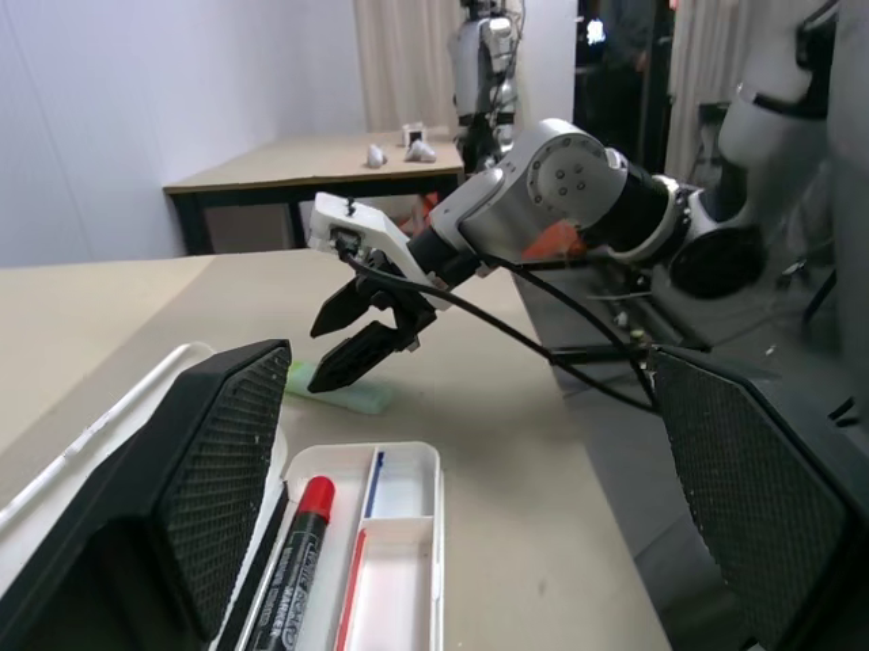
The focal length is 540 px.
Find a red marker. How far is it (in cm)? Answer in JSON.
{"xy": [279, 623], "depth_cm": 22.8}
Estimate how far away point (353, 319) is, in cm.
41.6
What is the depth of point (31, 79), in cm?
87.4
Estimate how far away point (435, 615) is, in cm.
23.1
